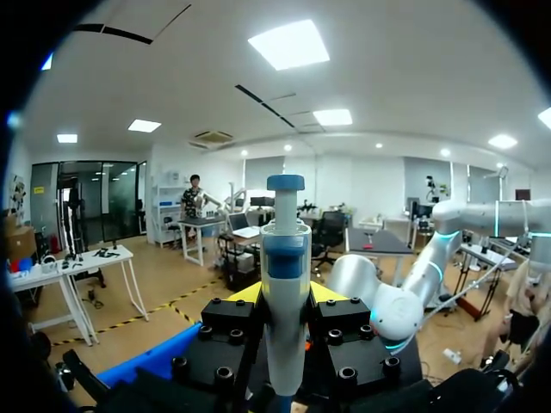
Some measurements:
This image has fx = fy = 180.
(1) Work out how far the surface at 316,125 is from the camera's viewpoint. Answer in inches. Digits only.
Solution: 127.9
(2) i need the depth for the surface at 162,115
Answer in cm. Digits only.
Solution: 227.3
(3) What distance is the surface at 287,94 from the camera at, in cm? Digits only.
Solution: 209.6
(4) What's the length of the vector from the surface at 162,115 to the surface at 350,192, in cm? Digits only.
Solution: 492.2
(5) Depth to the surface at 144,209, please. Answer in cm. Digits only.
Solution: 461.8
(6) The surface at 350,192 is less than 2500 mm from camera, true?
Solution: Nope
